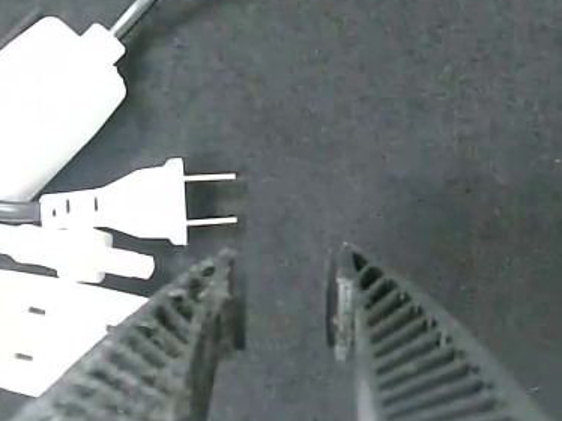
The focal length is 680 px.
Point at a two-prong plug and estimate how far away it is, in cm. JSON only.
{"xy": [137, 202], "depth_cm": 18.3}
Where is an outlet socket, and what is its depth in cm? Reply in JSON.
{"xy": [26, 110], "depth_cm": 18.2}
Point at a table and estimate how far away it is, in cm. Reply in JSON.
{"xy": [550, 59], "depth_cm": 20.9}
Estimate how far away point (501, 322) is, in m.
0.195
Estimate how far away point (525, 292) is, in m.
0.197
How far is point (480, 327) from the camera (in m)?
0.195
